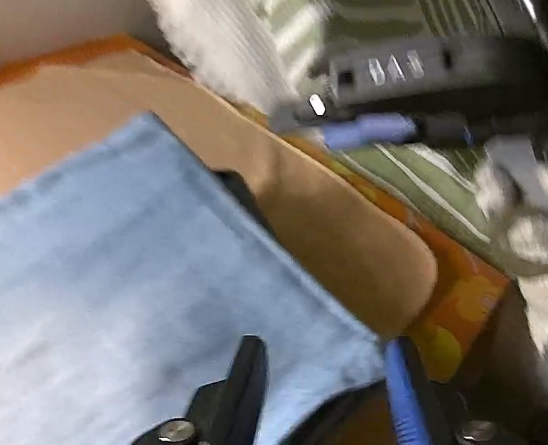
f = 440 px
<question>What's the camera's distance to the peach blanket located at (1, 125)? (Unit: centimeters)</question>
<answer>~40.4 cm</answer>
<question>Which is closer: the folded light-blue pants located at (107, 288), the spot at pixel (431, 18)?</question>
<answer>The folded light-blue pants located at (107, 288)</answer>
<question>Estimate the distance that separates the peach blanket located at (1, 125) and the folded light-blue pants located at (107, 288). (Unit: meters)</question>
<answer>~0.304 m</answer>
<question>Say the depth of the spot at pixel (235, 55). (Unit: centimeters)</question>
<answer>~51.2 cm</answer>
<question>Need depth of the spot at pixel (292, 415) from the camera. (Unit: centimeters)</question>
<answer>~18.4 cm</answer>
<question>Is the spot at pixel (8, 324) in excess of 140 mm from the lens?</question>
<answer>Yes</answer>
